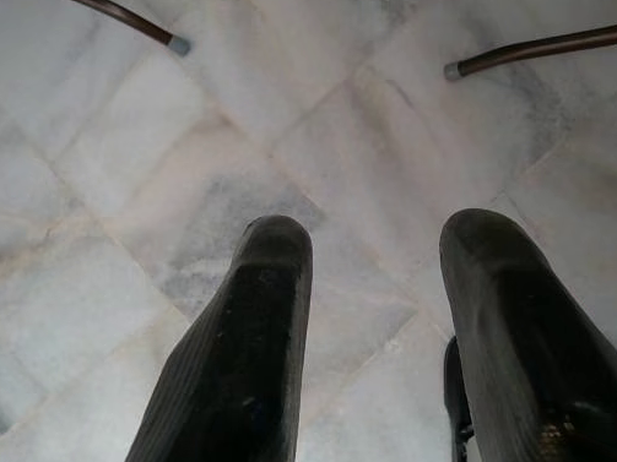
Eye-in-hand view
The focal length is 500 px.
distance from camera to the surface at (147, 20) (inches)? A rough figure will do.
30
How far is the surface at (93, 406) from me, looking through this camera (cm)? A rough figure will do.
73
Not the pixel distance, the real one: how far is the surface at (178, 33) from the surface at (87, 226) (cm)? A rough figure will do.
32
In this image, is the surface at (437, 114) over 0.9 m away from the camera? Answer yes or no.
No
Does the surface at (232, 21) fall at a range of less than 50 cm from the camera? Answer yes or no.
No
